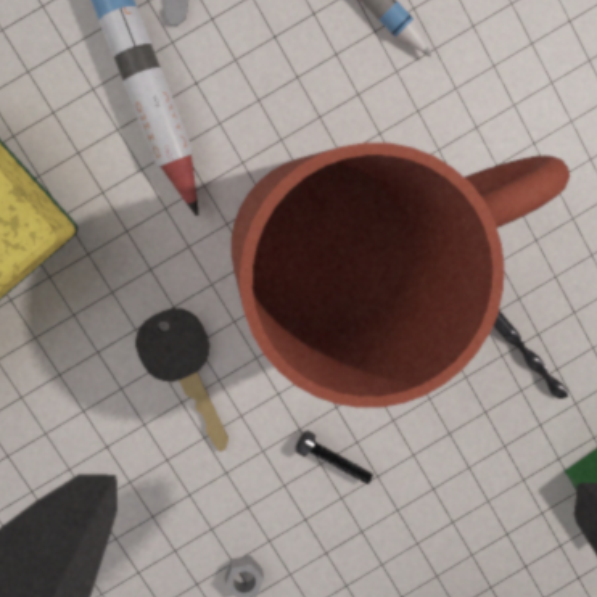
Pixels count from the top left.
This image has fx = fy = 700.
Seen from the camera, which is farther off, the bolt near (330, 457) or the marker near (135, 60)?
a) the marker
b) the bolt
b)

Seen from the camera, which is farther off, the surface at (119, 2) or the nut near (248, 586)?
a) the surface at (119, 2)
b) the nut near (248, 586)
b)

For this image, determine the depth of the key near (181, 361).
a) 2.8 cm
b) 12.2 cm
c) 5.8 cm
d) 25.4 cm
d)

